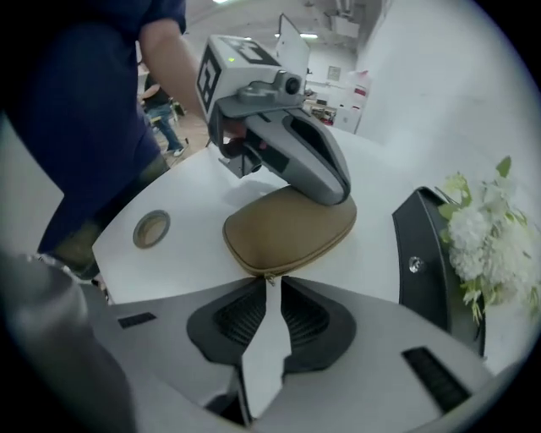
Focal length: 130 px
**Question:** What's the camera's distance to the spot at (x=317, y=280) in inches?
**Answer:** 5.2 inches

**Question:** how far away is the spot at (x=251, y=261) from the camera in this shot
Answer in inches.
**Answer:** 3.7 inches

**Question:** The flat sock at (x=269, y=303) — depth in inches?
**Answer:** no flat sock visible

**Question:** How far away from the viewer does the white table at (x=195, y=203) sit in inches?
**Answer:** 7.2 inches

